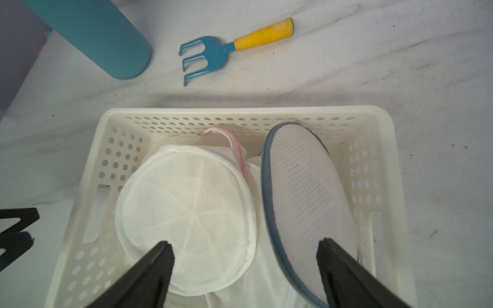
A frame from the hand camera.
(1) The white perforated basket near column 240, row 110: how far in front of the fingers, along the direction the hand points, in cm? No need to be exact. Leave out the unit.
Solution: 13
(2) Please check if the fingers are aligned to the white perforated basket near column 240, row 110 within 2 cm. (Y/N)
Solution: N.
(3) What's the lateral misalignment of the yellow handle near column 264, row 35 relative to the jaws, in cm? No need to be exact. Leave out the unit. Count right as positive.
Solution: +3
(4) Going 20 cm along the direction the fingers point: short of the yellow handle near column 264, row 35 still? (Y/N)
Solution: Y.
